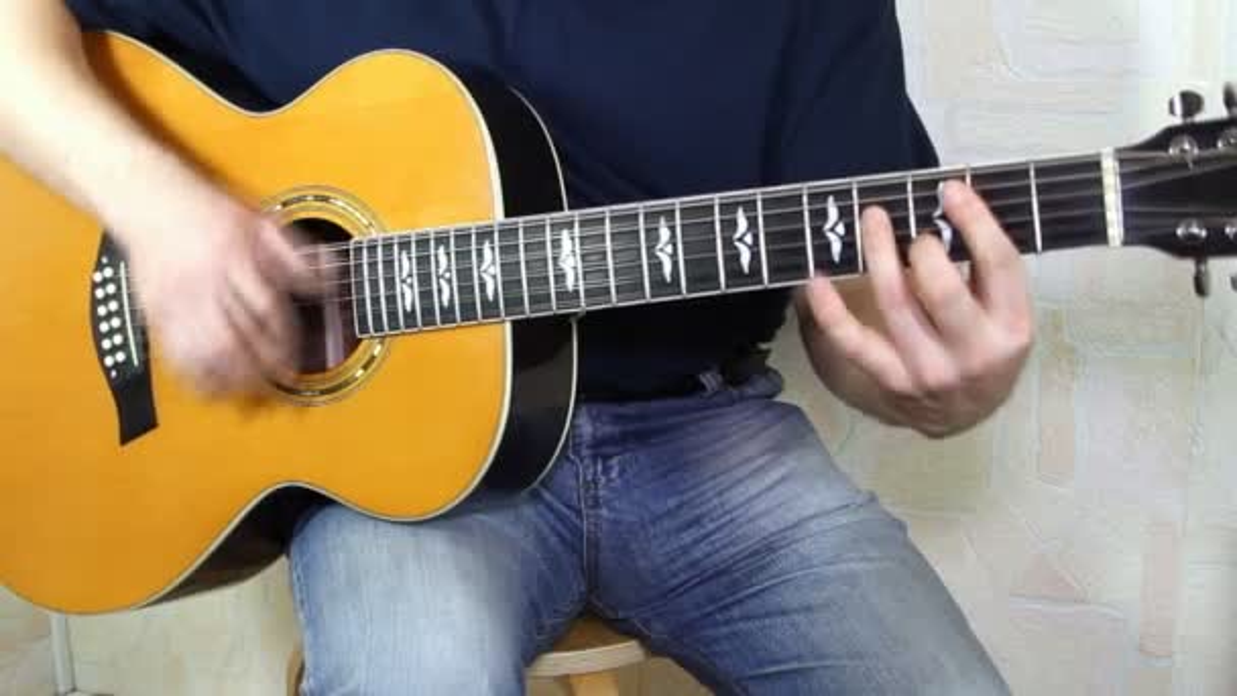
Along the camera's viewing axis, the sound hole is 1.34 metres out.
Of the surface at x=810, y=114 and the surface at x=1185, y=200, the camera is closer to the surface at x=1185, y=200.
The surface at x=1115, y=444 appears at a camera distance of 1.57 metres.
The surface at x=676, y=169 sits 1.41 metres from the camera.
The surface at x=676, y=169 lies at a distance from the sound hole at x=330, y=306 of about 0.26 metres.
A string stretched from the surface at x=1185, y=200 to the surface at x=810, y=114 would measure 0.35 metres.
